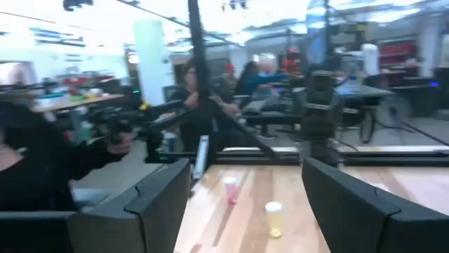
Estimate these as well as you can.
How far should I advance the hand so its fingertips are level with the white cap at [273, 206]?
The white cap at [273, 206]: 10.0 inches.
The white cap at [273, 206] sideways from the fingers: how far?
It's 3.1 inches right.
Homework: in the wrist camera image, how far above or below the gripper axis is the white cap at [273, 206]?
Around 9.2 inches down, I think.
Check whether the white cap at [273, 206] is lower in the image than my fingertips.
Yes.
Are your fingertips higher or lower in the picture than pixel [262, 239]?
In the picture, the fingertips appear higher than pixel [262, 239].
